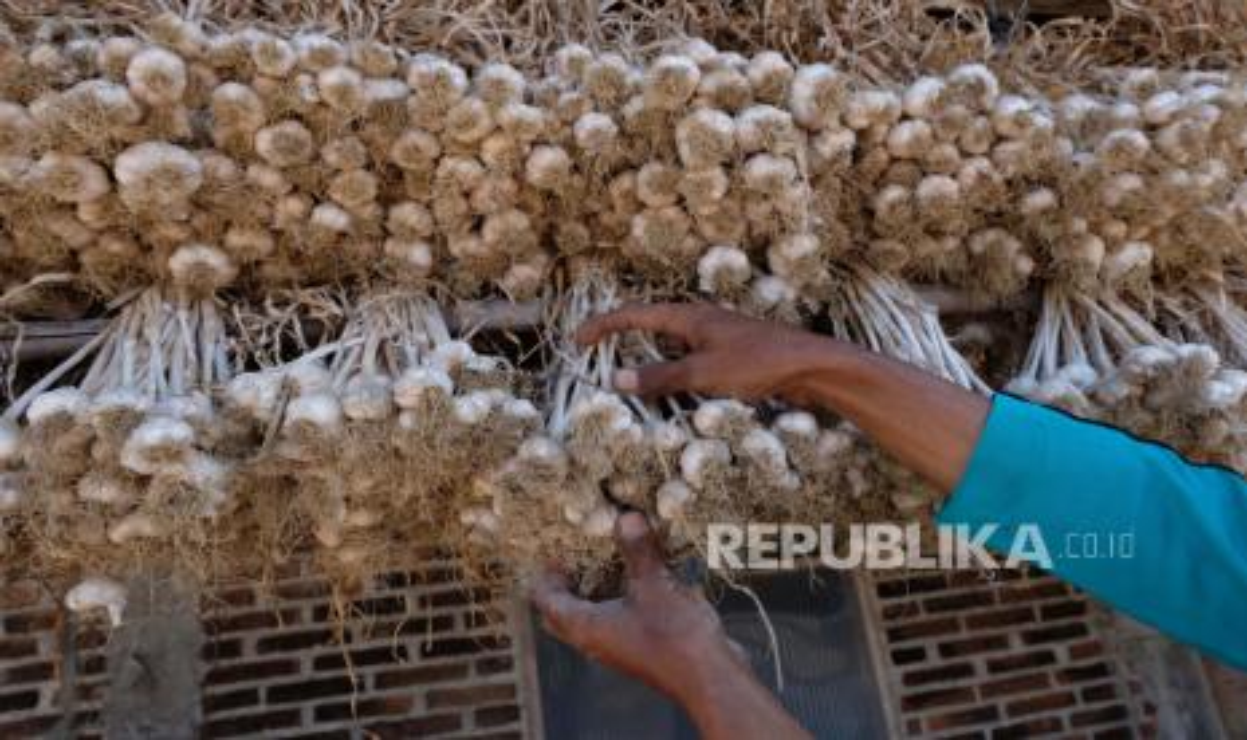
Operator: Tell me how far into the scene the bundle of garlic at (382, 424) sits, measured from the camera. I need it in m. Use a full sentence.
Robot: Relative to the camera, the bundle of garlic at (382, 424) sits at a depth of 1.2 meters.
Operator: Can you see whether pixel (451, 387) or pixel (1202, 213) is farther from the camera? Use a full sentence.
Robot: Between pixel (451, 387) and pixel (1202, 213), the object deeper in the scene is pixel (1202, 213).
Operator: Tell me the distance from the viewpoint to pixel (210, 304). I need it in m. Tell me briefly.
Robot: The z-distance from the camera to pixel (210, 304) is 1.3 meters.
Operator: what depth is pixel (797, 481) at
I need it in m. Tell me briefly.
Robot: The camera is separated from pixel (797, 481) by 1.3 meters.
